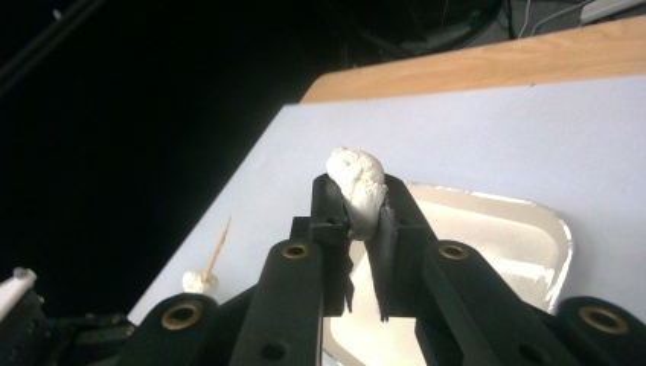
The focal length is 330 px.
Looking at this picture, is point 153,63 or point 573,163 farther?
point 153,63

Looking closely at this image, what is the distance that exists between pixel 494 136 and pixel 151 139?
0.952 metres

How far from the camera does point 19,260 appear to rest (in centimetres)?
85.3

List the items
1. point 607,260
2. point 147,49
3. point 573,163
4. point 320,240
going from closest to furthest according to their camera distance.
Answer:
point 320,240, point 607,260, point 573,163, point 147,49

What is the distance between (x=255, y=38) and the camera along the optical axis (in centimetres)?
109.5

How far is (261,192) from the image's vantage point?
18.18 inches

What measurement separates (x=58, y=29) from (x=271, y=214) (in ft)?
2.779

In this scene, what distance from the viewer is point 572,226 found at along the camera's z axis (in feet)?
0.679

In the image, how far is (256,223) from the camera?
422mm

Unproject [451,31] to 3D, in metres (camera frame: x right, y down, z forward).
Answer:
(0.556, -0.650, 1.415)

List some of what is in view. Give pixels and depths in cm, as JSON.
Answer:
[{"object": "tray", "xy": [552, 229], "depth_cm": 20.4}]

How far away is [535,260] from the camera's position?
20.6cm

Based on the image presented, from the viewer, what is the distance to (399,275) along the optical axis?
8.0 cm

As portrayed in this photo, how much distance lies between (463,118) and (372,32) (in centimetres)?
121.6

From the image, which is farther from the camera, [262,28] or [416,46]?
[416,46]

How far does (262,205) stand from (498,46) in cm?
34.2

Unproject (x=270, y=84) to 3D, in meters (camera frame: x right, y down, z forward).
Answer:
(-0.180, -0.340, 1.149)

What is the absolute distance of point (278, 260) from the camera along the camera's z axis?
69 mm
